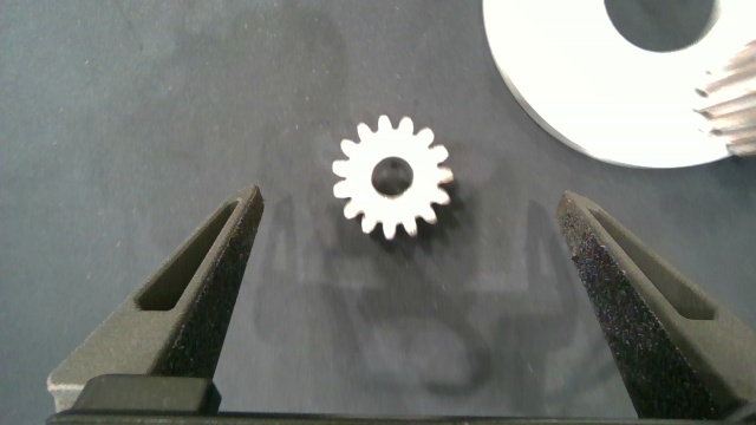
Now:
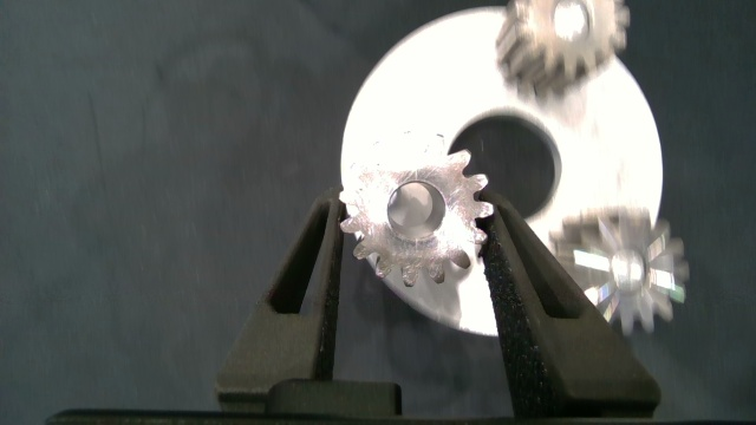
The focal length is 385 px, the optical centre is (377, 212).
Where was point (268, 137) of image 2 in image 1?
out of view
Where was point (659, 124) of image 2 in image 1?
out of view
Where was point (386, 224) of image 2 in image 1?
moved
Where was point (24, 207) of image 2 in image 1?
out of view
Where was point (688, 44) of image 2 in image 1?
out of view
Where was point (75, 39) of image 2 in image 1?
out of view
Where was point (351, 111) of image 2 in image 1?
out of view
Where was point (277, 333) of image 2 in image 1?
on the gripper
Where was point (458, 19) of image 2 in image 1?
out of view
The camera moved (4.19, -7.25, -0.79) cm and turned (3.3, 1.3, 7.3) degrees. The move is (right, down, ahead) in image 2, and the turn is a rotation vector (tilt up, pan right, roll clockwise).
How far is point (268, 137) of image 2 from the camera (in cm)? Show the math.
Match in image 1: out of view, so can't triangulate
Depth ≈ 16.9 cm
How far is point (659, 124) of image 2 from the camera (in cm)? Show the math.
Match in image 1: out of view, so can't triangulate
Depth ≈ 17.2 cm
